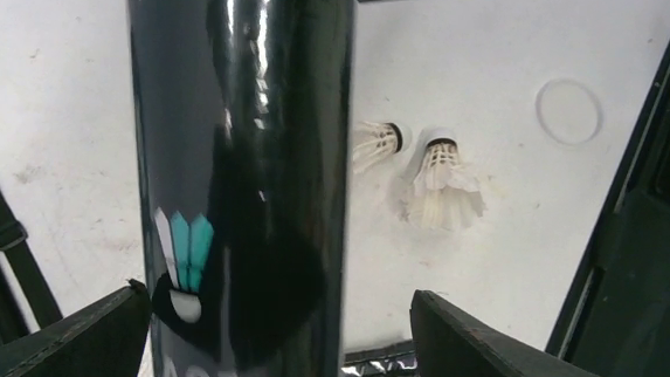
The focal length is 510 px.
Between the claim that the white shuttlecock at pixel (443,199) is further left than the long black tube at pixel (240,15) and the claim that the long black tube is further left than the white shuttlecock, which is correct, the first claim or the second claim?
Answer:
the second claim
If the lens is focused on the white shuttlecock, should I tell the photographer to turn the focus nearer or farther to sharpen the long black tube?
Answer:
nearer
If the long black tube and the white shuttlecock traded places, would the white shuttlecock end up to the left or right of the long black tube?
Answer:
left
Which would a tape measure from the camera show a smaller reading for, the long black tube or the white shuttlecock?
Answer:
the long black tube
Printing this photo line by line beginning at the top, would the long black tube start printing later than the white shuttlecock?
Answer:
no
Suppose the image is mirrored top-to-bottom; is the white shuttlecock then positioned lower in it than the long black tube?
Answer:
no
